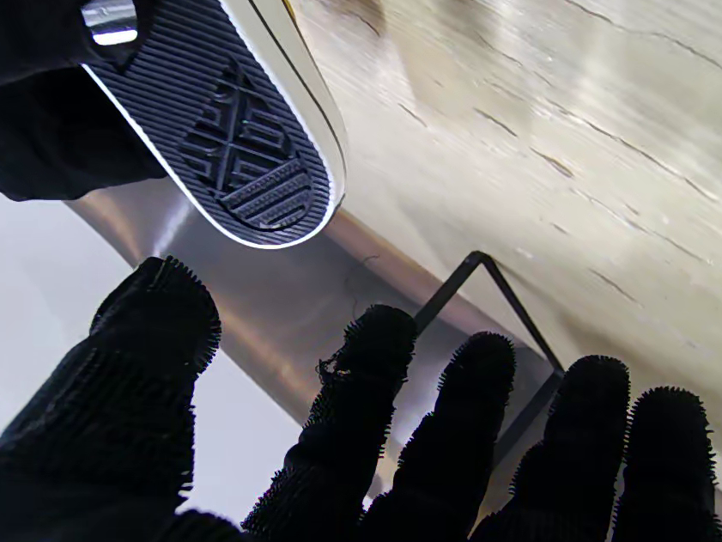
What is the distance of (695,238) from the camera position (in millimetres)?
173

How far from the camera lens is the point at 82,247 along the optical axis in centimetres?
62.4

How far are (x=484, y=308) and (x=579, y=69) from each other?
1.126ft

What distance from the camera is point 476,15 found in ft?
0.535

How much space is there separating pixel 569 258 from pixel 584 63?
0.445 ft

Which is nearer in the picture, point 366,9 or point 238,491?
point 366,9

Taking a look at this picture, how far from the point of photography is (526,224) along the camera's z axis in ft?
0.868

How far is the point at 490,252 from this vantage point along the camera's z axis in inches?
13.44

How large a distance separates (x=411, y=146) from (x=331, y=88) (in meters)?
0.067

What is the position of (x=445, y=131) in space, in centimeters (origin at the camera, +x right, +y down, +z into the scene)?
(4.4, -7.3, 24.8)

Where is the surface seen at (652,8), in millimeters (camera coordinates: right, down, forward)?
(74, -66, 118)

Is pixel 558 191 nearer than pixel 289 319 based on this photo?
Yes

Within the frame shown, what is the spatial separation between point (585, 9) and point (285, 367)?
0.462m

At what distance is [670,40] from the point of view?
12.1 centimetres

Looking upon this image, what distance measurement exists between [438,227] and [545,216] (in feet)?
0.471

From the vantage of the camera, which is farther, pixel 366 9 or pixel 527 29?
pixel 366 9

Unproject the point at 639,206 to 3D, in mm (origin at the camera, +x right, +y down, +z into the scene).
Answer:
(110, -25, 183)

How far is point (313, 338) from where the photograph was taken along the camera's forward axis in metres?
0.532

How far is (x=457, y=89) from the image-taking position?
21.0cm

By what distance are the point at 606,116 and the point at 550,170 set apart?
0.160ft

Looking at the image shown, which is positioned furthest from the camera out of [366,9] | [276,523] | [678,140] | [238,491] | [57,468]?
[238,491]

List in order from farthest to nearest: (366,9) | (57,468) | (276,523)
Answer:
(366,9) → (276,523) → (57,468)

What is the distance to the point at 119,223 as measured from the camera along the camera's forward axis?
0.629 meters
